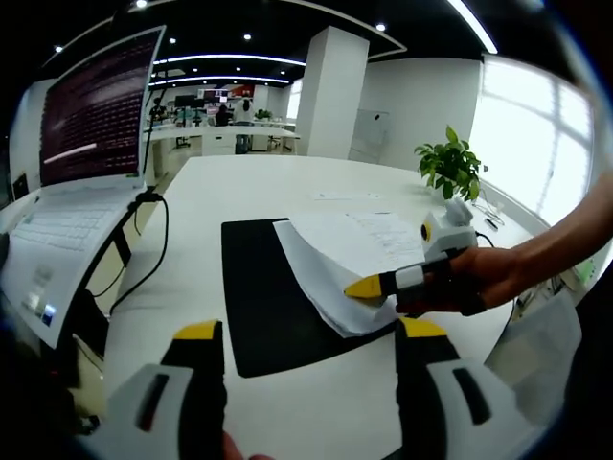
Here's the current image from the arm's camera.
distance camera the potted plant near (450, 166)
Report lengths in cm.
76.3

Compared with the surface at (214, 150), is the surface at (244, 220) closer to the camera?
Yes.

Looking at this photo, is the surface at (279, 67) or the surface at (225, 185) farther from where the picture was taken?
surface at (279, 67)

